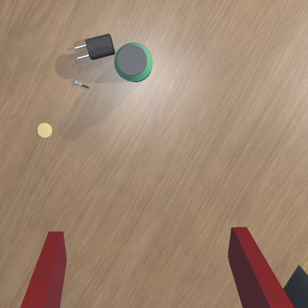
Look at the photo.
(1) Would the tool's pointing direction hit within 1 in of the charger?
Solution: nope
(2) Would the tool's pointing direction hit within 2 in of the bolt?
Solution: nope
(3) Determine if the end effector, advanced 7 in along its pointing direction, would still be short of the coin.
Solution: yep
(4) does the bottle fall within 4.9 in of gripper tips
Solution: nope
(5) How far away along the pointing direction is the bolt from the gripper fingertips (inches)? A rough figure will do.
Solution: 14 in
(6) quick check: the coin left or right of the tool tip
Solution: left
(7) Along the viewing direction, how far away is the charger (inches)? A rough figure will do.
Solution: 18 in
